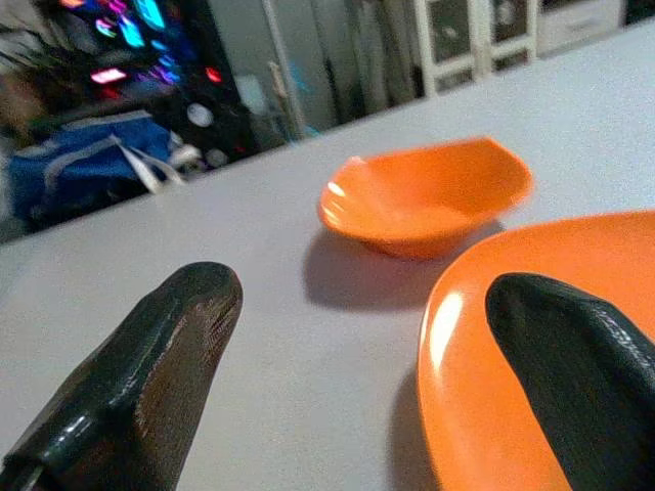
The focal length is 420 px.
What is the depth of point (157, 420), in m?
0.06
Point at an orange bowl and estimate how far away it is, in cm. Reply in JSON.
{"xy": [431, 199], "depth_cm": 40.6}
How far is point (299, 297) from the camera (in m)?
0.34
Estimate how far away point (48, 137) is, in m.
0.79
